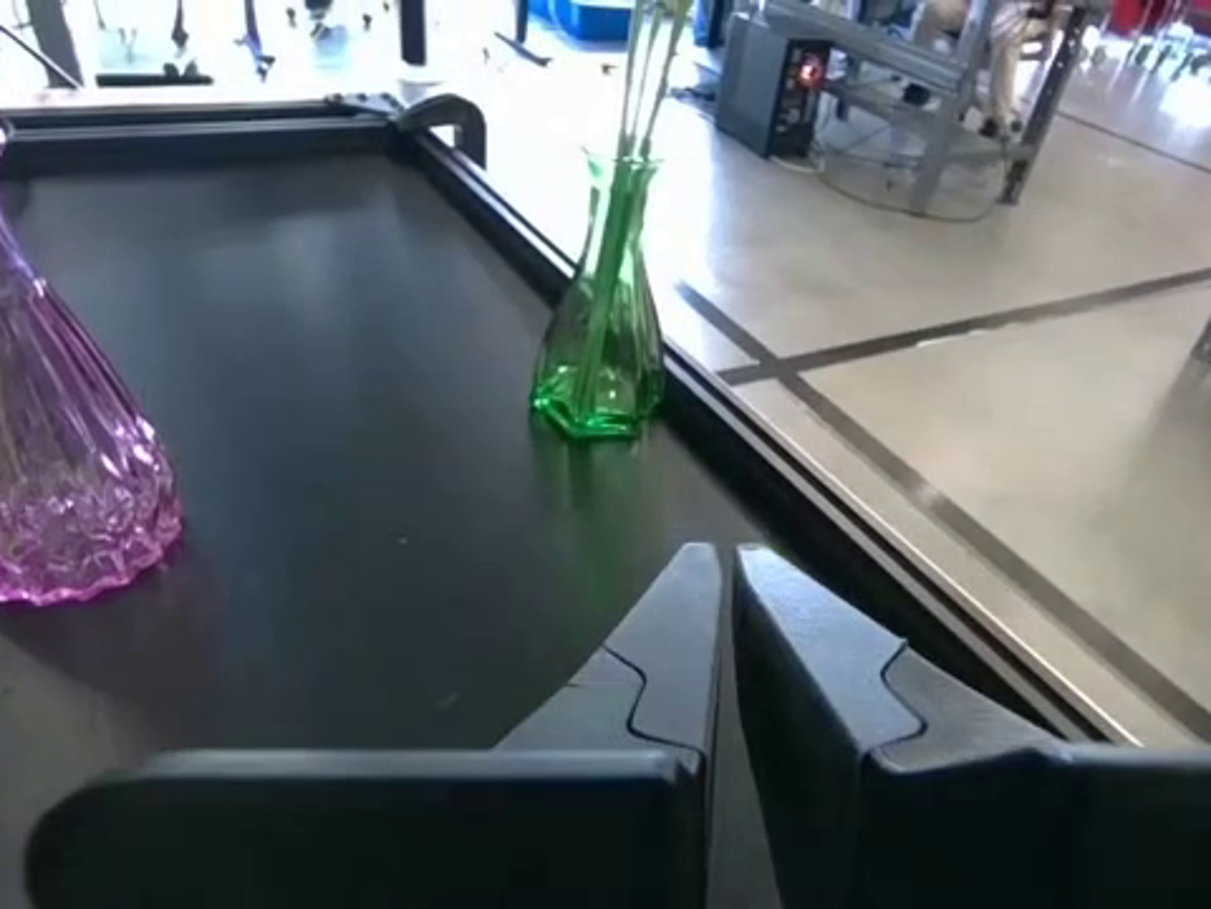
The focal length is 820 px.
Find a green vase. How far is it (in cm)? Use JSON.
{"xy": [599, 374], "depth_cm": 37.1}
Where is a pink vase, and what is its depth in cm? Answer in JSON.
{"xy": [44, 455], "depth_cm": 23.7}
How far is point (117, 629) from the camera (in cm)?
26.4
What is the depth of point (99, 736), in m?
0.235
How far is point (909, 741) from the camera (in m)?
0.058
